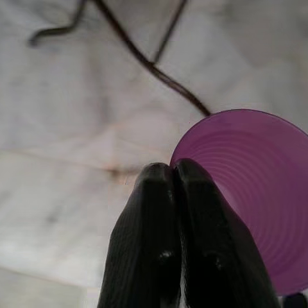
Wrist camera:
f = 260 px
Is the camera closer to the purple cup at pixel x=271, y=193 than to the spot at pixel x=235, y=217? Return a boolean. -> false
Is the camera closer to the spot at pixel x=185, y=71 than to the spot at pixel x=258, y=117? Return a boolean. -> false
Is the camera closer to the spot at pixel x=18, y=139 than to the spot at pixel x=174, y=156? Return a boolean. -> false
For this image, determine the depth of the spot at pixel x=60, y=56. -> 33.3 inches
